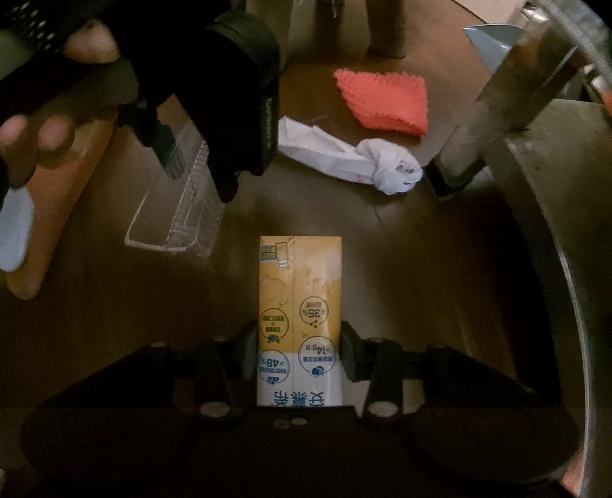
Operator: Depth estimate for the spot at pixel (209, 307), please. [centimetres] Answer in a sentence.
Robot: The camera sees the spot at pixel (209, 307) at a depth of 22.7 centimetres.
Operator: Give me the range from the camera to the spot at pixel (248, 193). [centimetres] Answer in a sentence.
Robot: The spot at pixel (248, 193) lies at roughly 24.3 centimetres from the camera.
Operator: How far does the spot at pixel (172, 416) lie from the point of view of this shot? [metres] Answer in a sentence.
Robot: From the viewpoint of this photo, the spot at pixel (172, 416) is 0.052 metres away.
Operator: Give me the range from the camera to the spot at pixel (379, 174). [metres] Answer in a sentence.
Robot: In this image, the depth of the spot at pixel (379, 174) is roughly 0.224 metres.
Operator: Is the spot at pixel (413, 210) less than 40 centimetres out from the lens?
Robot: yes
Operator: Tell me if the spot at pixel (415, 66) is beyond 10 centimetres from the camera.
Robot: yes
